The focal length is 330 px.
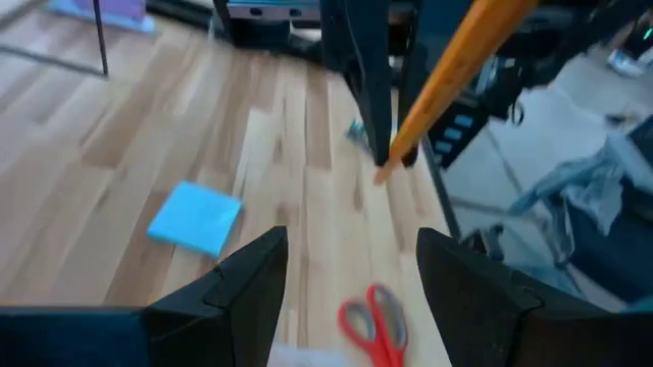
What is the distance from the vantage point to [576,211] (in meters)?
1.30

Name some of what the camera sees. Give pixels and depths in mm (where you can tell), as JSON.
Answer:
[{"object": "light blue notepad", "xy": [196, 216], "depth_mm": 369}, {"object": "pencil", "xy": [448, 70]}]

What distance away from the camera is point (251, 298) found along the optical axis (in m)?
0.07

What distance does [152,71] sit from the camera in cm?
51.2

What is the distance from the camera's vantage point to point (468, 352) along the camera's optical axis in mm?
77

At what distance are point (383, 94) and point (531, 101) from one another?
12.886 ft

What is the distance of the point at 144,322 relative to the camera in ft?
0.11

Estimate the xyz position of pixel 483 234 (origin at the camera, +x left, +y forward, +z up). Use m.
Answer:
(-0.203, 0.434, -0.064)

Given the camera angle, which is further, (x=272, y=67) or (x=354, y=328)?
(x=272, y=67)

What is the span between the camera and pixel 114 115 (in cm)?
43.0

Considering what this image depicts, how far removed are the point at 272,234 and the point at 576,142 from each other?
3914mm

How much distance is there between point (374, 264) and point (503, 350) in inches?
13.99

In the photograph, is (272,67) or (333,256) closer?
(333,256)

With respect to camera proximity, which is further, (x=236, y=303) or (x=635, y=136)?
(x=635, y=136)

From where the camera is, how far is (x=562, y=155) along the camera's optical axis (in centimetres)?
288.1

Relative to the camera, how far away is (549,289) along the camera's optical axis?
0.07m

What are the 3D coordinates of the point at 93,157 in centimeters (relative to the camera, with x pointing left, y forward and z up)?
(27.3, 37.9, 3.4)

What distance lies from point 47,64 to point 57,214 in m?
0.26
